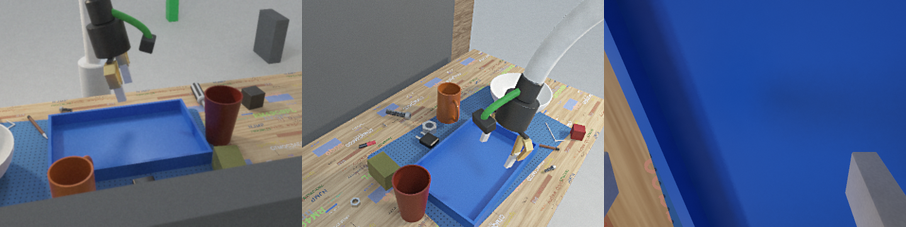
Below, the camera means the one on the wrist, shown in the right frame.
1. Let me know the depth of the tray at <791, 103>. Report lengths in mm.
about 195 mm
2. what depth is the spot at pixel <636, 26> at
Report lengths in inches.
about 7 in
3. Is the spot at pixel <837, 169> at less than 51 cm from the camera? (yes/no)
yes
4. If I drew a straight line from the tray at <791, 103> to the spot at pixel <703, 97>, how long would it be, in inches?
about 2 in
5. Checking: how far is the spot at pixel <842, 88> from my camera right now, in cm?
about 19 cm
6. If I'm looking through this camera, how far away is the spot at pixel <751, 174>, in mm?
about 205 mm
